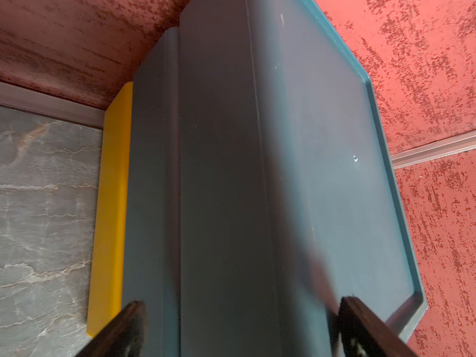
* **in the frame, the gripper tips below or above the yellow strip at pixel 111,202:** below
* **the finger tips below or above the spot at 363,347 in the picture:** above
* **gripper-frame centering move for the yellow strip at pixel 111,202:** left by 4.4 inches, down by 0.9 inches
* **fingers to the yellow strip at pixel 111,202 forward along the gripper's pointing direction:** 4.3 inches
